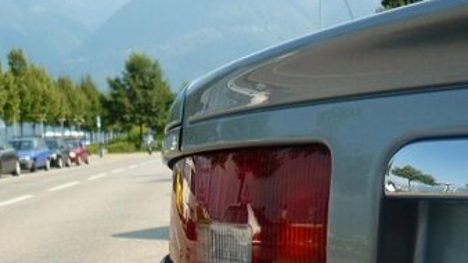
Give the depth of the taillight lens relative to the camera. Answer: about 1.37 m
